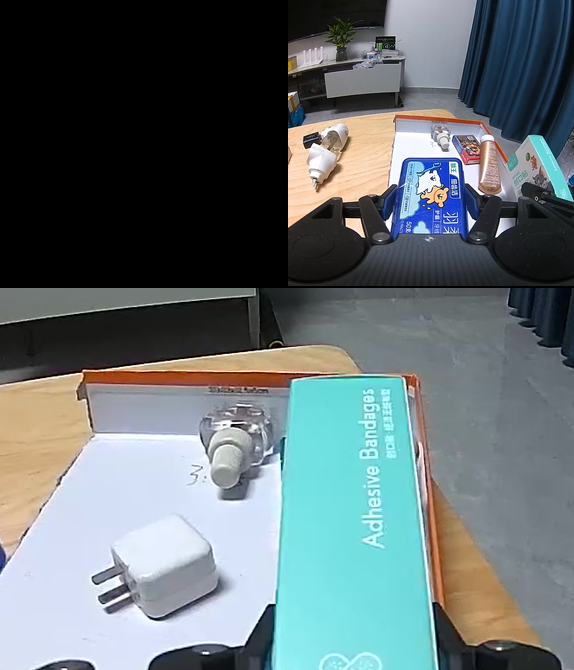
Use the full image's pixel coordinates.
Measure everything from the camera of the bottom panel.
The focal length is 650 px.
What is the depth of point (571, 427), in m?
1.263
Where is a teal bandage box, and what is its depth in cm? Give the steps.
Position in the image: (355, 551)
Opposite edges: (277, 588), (433, 588)
Size in pixels = 433 - 277 = 156 px
Physical size ≈ 2.8 cm
Depth = focal length * physical size / size in pixels = 650 * 2.8 / 156 = 11.7 cm
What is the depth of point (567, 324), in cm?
150.1
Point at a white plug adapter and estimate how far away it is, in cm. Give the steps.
Position in the image: (164, 564)
Opposite edges: (133, 530), (173, 611)
Size in pixels = sqrt((173 - 133)^2 + (611 - 530)^2) = 90 px
Physical size ≈ 4.3 cm
Depth = focal length * physical size / size in pixels = 650 * 4.3 / 90 = 31.1 cm
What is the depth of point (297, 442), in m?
0.140
